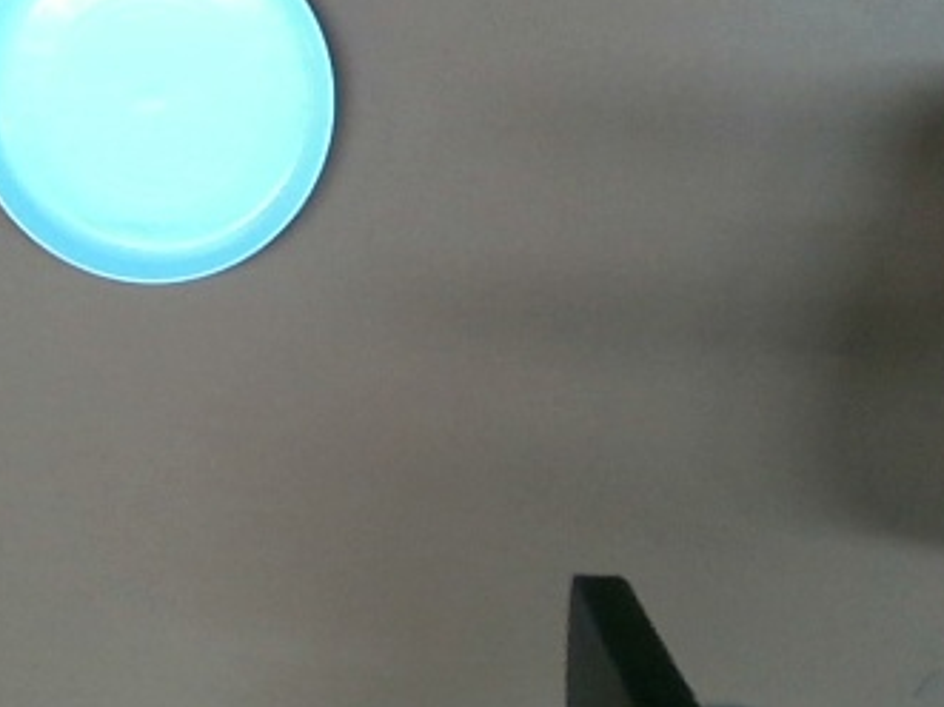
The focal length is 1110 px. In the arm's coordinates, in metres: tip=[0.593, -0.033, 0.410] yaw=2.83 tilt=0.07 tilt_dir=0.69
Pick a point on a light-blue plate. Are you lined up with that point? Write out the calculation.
Light-blue plate: pixel (146, 58)
Spot straight below the gripper: (322, 221)
Error right in the picture ≈ -0.088 m
Error up in the picture ≈ 0.086 m
Picture right, in the arm's axes = (cos(yaw), sin(yaw)) = (cos(2.83), sin(2.83)) = (-0.952, 0.307)
Picture up, in the arm's axes = (-sin(yaw), cos(yaw)) = (-0.307, -0.952)
Move = error right * picture right + error up * picture up = -0.088 * (-0.952, 0.307) + 0.086 * (-0.307, -0.952) = (0.057, -0.109) m
Goal = tip + move = (0.593, -0.033) + (0.057, -0.109) = (0.650, -0.142) m
Length of the move = sqrt(0.057^2 + (-0.109)^2) = 0.123 m
Lined up (within 0.02 m)? 0.123 >= 0.02, so no
